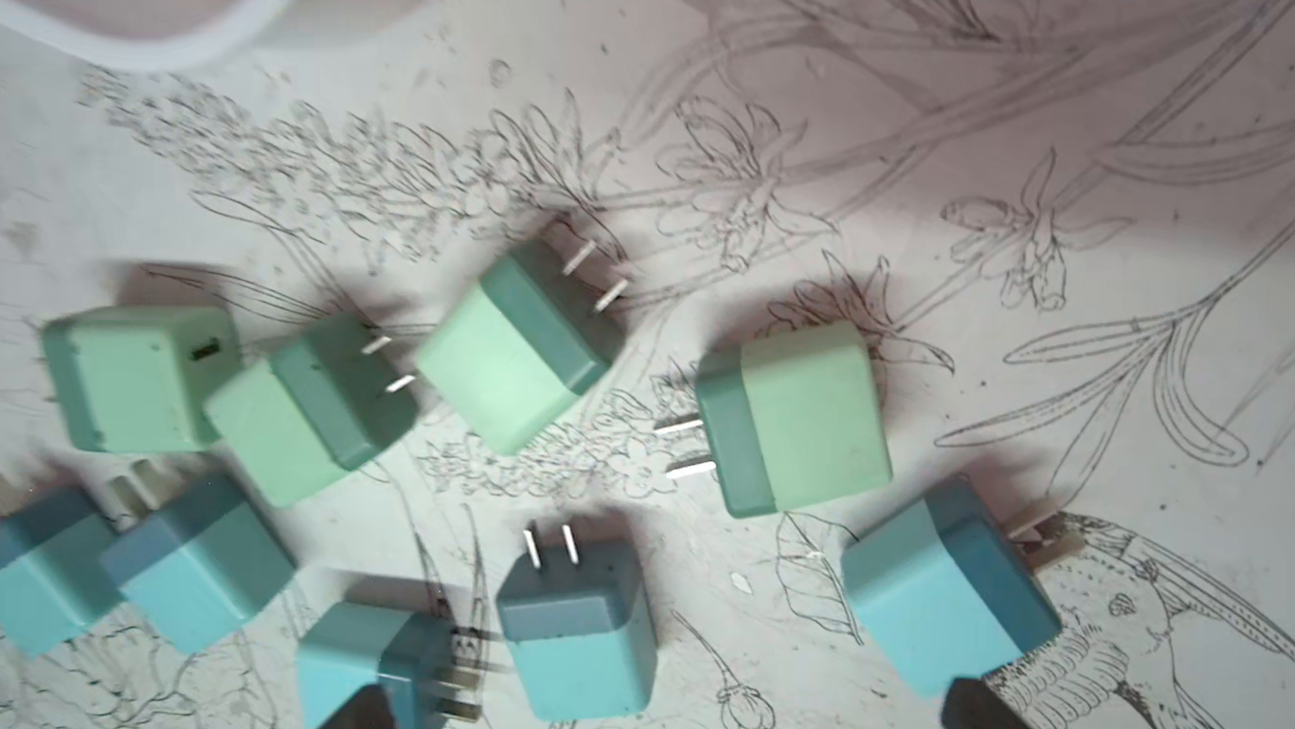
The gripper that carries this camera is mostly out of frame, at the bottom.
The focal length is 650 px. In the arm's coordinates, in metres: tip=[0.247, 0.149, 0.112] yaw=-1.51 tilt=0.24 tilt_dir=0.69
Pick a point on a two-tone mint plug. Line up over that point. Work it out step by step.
Two-tone mint plug: pixel (790, 418)
Spot straight below the gripper: (719, 464)
Offset right in the image ≈ 0.018 m
Offset up in the image ≈ 0.014 m
Image right, in the arm's axes = (cos(yaw), sin(yaw)) = (cos(-1.51), sin(-1.51)) = (0.061, -0.998)
Image up, in the arm's axes = (-sin(yaw), cos(yaw)) = (0.998, 0.061)
Move = offset right · image right + offset up · image up = 0.018 · (0.061, -0.998) + 0.014 · (0.998, 0.061) = (0.015, -0.017) m
Target = tip + move = (0.247, 0.149) + (0.015, -0.017) = (0.262, 0.132) m
Distance to move = √(0.015² + (-0.017)²) = 0.023 m
Lined up already (within 0.02 m)? 0.023 ≥ 0.02, so no
